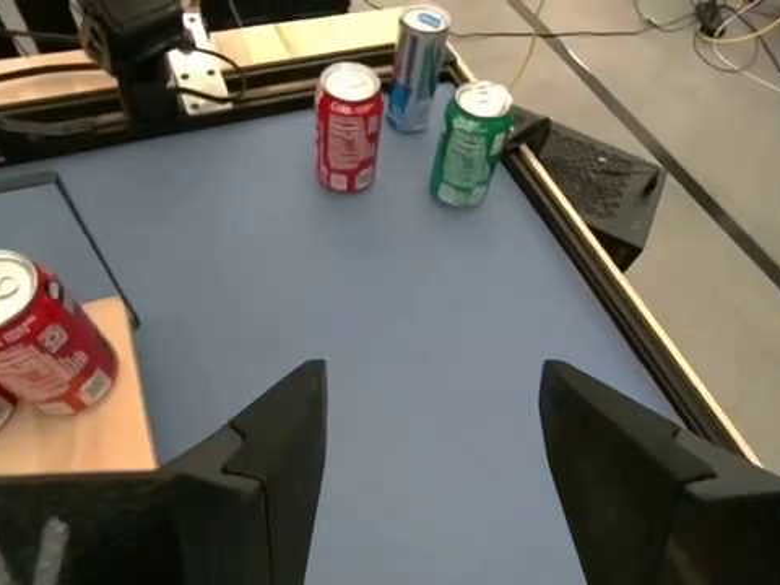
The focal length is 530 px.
To aim directly at the green can at (478, 119), the end effector must shift, in its own camera frame, up.
With the gripper as reference, the green can at (478, 119) sits to the right.
The distance from the fingertips to the red can at (10, 322) is 27.5cm.
Projected onto the approach axis, the distance from the fingertips to the green can at (478, 119) comes to 41.7cm.
